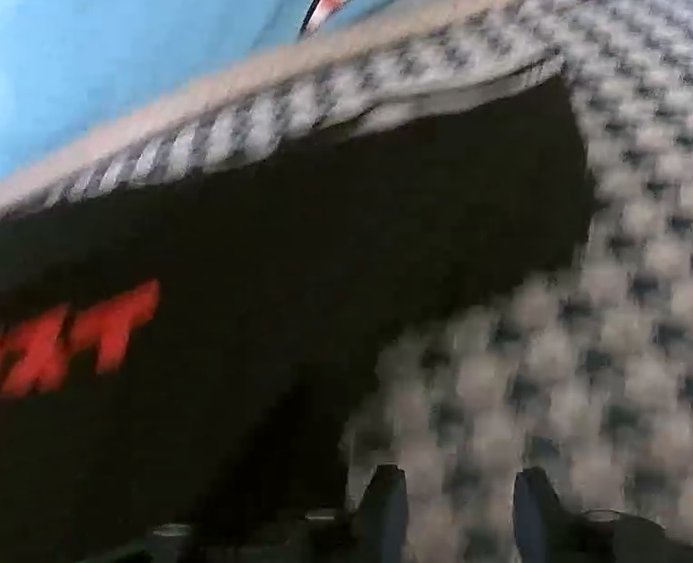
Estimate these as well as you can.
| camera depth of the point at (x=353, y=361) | 21.8 cm |
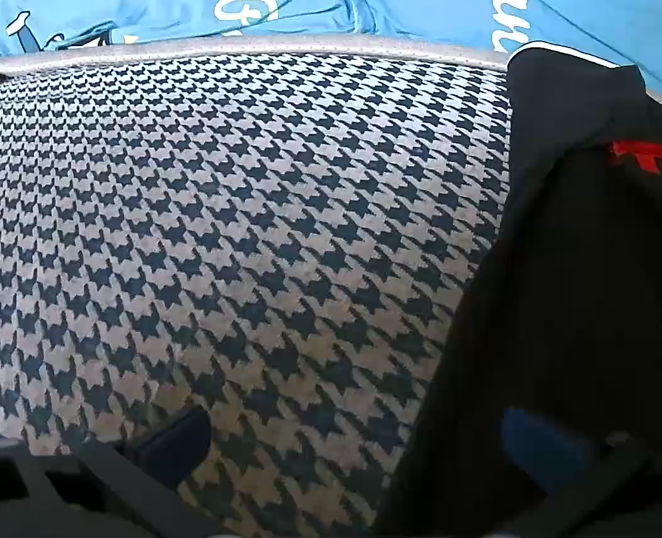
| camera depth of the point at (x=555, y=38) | 39.1 cm |
